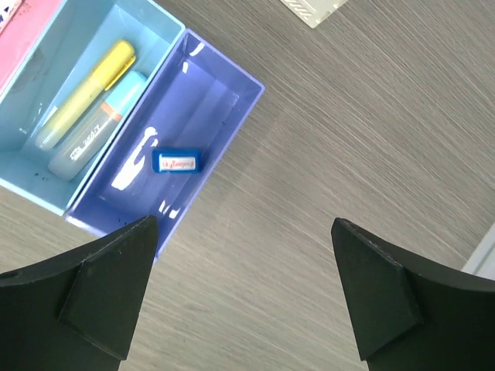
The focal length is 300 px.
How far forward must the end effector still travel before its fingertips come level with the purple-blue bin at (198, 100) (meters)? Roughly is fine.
0.17 meters.

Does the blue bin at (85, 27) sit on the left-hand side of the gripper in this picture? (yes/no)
Yes.

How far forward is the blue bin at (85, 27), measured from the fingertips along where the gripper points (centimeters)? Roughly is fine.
18 centimeters.

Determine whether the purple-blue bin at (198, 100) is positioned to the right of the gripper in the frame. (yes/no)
No.

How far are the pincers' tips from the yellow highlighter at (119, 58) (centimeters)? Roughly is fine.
20 centimeters.

